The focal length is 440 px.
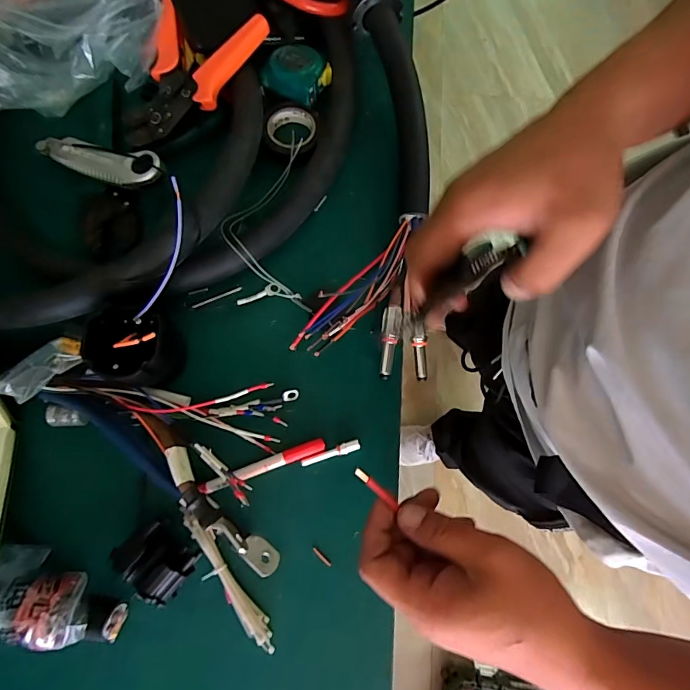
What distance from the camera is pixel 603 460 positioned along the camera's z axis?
29.2 cm

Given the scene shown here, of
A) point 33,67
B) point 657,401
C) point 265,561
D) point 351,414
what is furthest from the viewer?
point 33,67

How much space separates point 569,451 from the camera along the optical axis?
1.022 feet

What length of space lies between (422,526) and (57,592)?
1.017ft

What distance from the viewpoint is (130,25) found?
0.434 metres

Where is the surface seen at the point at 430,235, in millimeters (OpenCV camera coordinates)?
(46, -59, 236)

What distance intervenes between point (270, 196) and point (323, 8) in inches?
8.62

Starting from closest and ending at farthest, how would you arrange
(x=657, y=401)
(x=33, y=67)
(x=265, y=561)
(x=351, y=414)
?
1. (x=657, y=401)
2. (x=265, y=561)
3. (x=351, y=414)
4. (x=33, y=67)

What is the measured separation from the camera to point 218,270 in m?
0.439

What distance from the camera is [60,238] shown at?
44.0 cm

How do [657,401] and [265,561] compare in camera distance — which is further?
[265,561]

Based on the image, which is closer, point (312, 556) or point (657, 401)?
point (657, 401)

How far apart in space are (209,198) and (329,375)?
0.686 feet

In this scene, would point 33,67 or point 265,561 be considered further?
point 33,67

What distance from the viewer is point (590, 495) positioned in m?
0.308

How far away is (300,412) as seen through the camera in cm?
42.5

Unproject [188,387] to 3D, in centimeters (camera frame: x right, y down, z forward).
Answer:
(-15.2, 4.2, 42.3)

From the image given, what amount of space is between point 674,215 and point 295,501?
0.356 m

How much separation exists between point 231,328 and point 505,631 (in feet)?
1.115

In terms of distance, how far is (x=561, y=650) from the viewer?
216 mm

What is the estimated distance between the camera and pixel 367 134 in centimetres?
47.5

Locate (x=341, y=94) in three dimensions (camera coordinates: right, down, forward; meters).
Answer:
(-0.004, -0.273, 0.475)

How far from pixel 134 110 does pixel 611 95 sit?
0.453 meters
